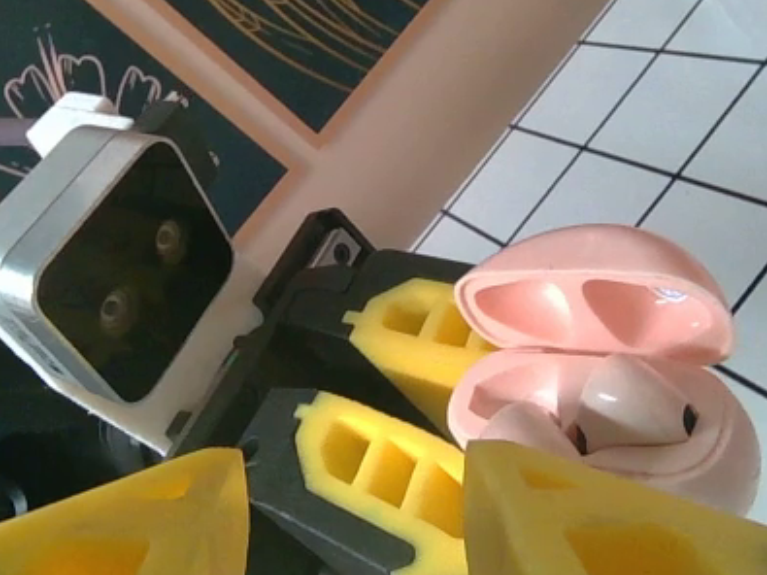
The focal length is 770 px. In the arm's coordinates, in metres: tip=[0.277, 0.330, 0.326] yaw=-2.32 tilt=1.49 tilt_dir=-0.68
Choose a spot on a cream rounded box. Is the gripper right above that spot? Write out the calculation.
Cream rounded box: pixel (604, 319)
Spot straight below the gripper: below the image
Gap right in the image ≈ 0.028 m
Gap up in the image ≈ 0.033 m
Image right, in the arm's axes = (cos(yaw), sin(yaw)) = (cos(-2.32), sin(-2.32)) = (-0.681, -0.732)
Image up, in the arm's axes = (-sin(yaw), cos(yaw)) = (0.732, -0.681)
Move = gap right × image right + gap up × image up = 0.028 × (-0.681, -0.732) + 0.033 × (0.732, -0.681) = (0.005, -0.043) m
New position = tip + move = (0.277, 0.330) + (0.005, -0.043) = (0.282, 0.287) m
Distance to move = √(0.005² + (-0.043)²) = 0.043 m
Lined up (within 0.02 m)? 0.043 ≥ 0.02, so no
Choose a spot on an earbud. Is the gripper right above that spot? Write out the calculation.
Earbud: pixel (628, 406)
Spot straight below the gripper: below the image
Gap right in the image ≈ 0.025 m
Gap up in the image ≈ 0.022 m
Image right, in the arm's axes = (cos(yaw), sin(yaw)) = (cos(-2.32), sin(-2.32)) = (-0.681, -0.732)
Image up, in the arm's axes = (-sin(yaw), cos(yaw)) = (0.732, -0.681)
Move = gap right × image right + gap up × image up = 0.025 × (-0.681, -0.732) + 0.022 × (0.732, -0.681) = (-0.001, -0.033) m
New position = tip + move = (0.277, 0.330) + (-0.001, -0.033) = (0.276, 0.297) m
Distance to move = √((-0.001)² + (-0.033)²) = 0.033 m
Lined up (within 0.02 m)? 0.033 ≥ 0.02, so no
